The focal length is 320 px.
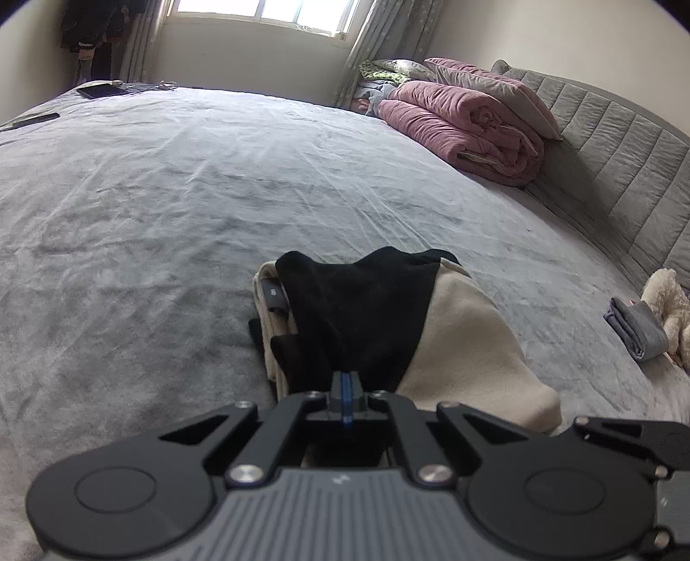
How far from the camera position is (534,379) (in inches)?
8.10

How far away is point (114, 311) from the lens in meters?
0.18

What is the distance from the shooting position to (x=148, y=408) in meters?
0.15

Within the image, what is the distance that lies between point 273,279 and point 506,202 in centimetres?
89.5

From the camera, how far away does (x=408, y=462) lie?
64 millimetres

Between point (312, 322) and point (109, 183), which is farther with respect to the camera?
point (109, 183)

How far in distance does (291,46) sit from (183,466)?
8.789 ft

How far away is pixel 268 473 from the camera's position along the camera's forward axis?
6.0 centimetres

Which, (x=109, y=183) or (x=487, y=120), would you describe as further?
(x=487, y=120)

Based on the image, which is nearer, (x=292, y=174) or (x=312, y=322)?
(x=312, y=322)

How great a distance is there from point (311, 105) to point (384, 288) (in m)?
1.36

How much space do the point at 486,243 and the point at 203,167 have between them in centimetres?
46.6

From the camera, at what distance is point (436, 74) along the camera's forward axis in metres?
1.24

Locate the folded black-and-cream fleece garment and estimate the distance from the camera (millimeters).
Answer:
(388, 327), 199 millimeters

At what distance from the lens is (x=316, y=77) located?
203.9cm

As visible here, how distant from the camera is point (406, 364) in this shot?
18.6 cm

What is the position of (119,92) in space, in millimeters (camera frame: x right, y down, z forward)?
(-875, -842, 846)

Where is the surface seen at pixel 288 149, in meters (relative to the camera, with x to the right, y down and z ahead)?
(-0.099, -0.296, 0.567)
